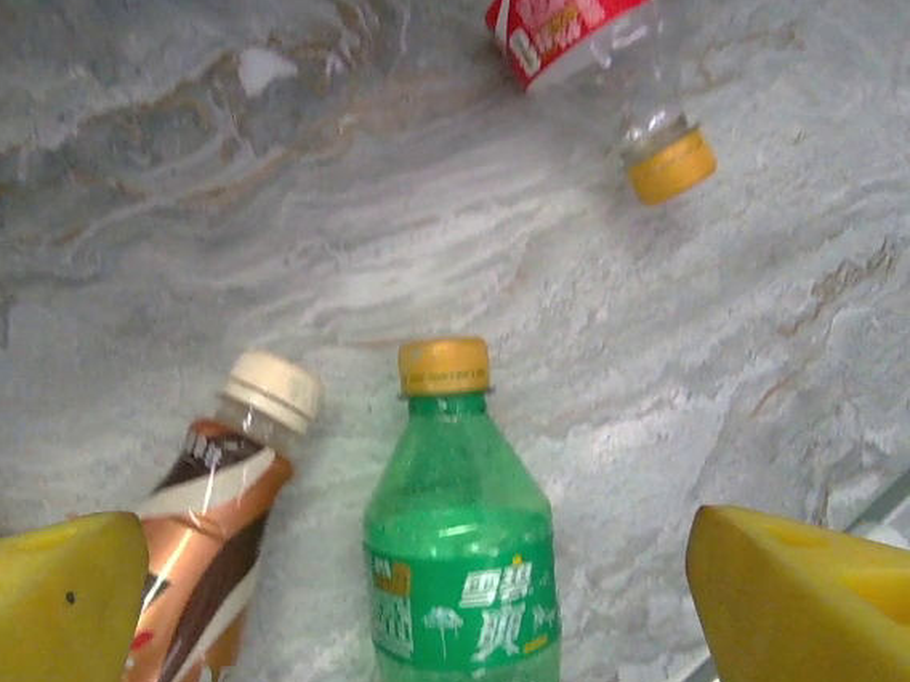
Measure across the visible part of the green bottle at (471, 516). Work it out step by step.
True size ~ 5.7 cm
Edges: (364, 525), (550, 510)
Size in pixels = sqrt((550 - 364)**2 + (525 - 510)**2) = 187 px
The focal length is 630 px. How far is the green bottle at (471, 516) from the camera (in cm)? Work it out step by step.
Distance = focal length * true size / size in pixels = 630 * 5.7 / 187 = 19.2 cm
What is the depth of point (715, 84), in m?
0.278
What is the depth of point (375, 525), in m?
0.191
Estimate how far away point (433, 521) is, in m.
0.182
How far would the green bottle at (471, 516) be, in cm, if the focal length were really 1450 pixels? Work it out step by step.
Distance = focal length * true size / size in pixels = 1450 * 5.7 / 187 = 44.2 cm
